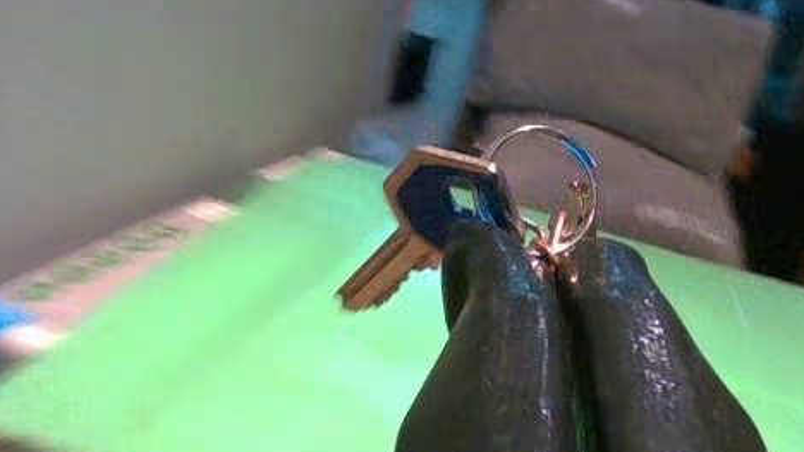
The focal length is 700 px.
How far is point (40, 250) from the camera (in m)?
0.473
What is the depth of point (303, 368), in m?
0.438
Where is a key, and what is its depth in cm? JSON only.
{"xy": [442, 186], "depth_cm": 11.4}
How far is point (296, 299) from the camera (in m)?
0.503
